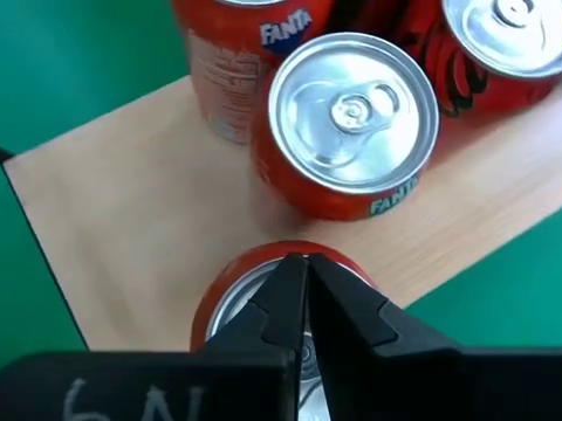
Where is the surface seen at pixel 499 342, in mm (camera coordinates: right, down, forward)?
(159, 96, 279)

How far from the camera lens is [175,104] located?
0.240 metres

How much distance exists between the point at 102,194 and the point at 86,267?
1.73 inches

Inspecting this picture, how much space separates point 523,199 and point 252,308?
0.810 ft

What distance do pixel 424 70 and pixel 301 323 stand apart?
0.369ft

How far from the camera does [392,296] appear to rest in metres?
0.236

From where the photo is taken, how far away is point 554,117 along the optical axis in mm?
262

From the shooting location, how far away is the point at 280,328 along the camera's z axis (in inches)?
2.55

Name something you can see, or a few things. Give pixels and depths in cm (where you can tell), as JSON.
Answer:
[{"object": "can", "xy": [238, 291]}, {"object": "shelf", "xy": [127, 200], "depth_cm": 22.9}]

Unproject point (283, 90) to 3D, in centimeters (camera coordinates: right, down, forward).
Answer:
(0.1, -3.8, 11.9)

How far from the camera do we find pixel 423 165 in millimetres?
117

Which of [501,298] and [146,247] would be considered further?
[501,298]

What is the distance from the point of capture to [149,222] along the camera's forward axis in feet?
0.748

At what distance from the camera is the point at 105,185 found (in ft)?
0.753

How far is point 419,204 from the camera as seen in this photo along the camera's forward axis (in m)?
0.246

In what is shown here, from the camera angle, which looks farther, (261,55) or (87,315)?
(87,315)

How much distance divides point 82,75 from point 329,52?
0.771ft

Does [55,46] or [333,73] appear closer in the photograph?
[333,73]
